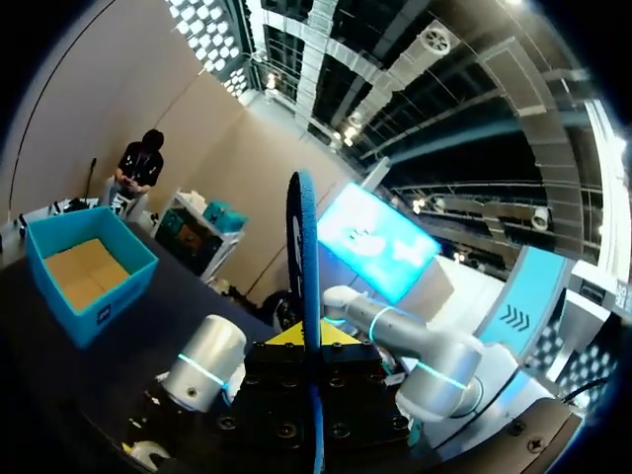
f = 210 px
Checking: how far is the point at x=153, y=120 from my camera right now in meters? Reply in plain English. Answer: The depth is 1.35 meters.
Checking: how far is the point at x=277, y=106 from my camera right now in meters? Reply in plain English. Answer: The depth is 6.57 meters.
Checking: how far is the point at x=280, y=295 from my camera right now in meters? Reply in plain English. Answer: The depth is 1.74 meters.
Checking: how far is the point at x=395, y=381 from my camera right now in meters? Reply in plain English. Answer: The depth is 1.66 meters.
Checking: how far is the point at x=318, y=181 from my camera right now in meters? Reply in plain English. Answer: The depth is 2.17 meters.
